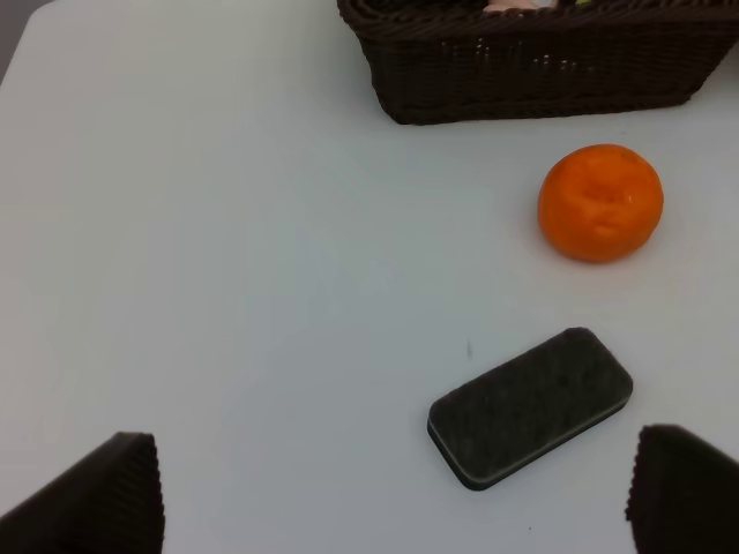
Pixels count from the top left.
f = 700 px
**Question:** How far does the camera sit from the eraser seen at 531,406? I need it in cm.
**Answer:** 37.9 centimeters

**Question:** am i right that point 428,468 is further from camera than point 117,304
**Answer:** no

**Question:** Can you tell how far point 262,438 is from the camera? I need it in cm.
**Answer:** 38.6 centimeters

